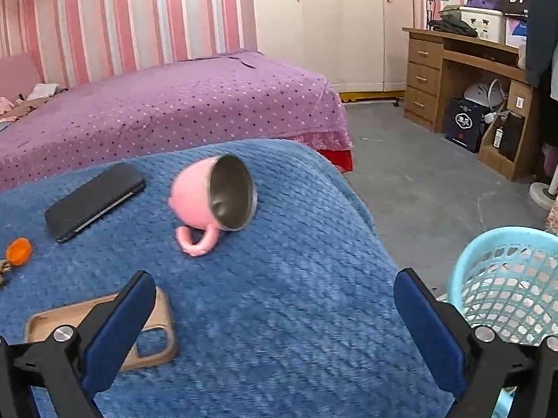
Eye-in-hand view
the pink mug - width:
9.0cm
